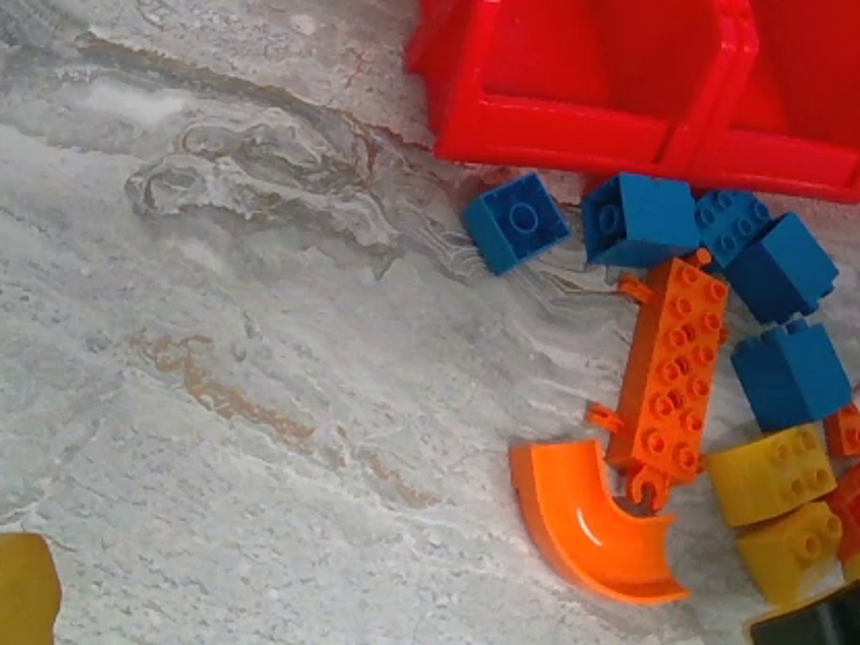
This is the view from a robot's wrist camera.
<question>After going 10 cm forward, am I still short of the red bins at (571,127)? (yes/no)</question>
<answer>yes</answer>
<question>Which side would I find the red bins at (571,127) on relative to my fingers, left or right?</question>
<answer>right</answer>
